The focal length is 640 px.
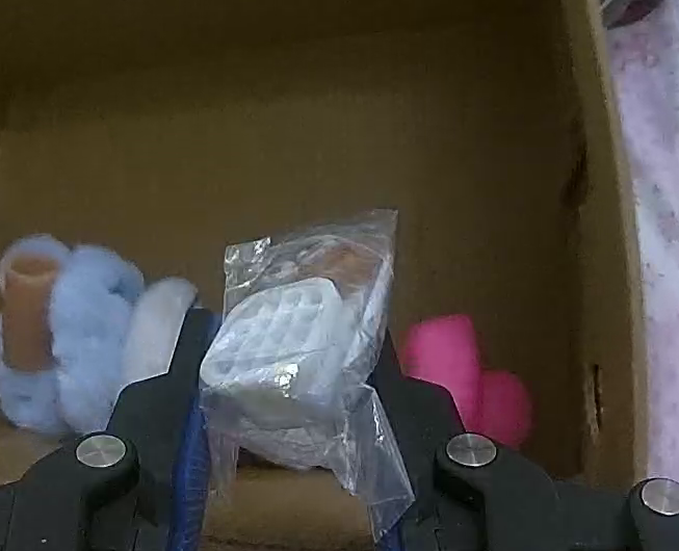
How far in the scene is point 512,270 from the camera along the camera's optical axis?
0.220 m

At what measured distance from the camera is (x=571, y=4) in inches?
5.76

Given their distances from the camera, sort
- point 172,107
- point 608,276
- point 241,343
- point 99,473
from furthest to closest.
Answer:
point 172,107
point 608,276
point 241,343
point 99,473

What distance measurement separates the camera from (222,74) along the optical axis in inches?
10.61

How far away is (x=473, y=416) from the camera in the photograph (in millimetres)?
180

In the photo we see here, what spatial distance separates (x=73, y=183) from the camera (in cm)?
28.0

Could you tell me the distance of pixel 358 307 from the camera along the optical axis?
10.3cm

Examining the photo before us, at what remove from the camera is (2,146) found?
299 millimetres

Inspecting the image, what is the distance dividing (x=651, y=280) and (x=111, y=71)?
10.07 inches

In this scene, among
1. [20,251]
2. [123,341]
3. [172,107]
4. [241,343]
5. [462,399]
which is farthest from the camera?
[172,107]

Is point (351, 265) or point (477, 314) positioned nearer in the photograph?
point (351, 265)

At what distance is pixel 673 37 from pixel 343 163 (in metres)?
0.160

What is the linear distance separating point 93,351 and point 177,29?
140 mm

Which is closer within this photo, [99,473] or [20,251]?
[99,473]

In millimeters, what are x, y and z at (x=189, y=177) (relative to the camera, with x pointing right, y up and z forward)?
(-63, 41, 264)

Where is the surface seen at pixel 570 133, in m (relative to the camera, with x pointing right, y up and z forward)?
(0.075, 0.043, 0.193)

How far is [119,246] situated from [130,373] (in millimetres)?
77

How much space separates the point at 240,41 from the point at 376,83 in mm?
64

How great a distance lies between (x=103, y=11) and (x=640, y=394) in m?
0.237

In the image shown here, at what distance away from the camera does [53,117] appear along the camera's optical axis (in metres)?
0.293

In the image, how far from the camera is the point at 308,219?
244 millimetres

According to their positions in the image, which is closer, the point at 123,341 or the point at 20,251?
the point at 123,341

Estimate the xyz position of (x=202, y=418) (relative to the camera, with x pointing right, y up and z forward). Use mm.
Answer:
(-20, -22, 93)
